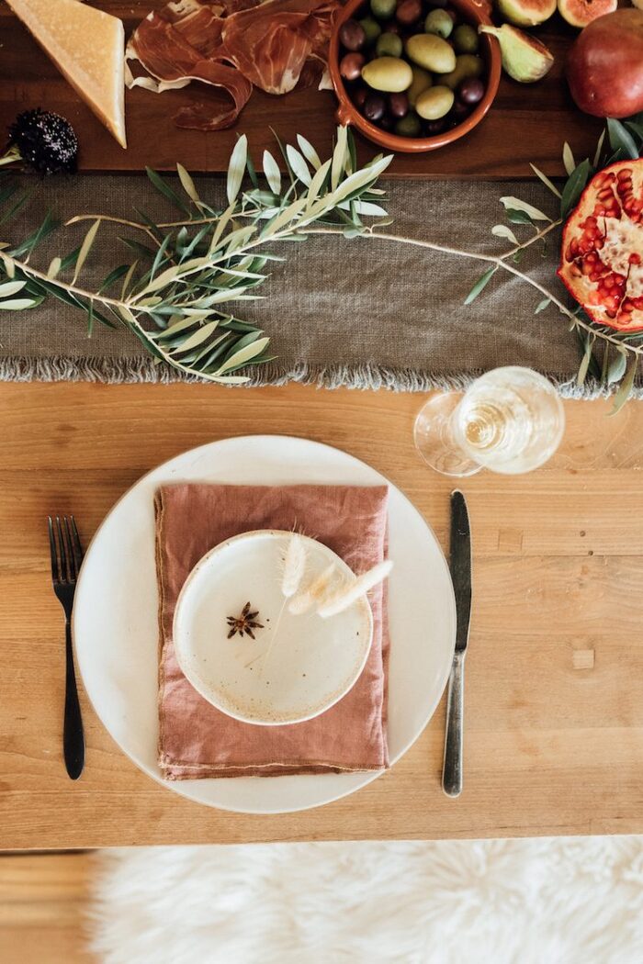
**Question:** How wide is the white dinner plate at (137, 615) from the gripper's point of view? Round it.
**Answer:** My estimate is 0.28 m.

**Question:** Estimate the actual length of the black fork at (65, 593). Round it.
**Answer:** That's around 0.19 m.

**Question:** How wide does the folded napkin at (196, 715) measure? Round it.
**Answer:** I'd say 0.17 m.

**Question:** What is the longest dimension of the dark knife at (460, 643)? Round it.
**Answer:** Probably 0.23 m.

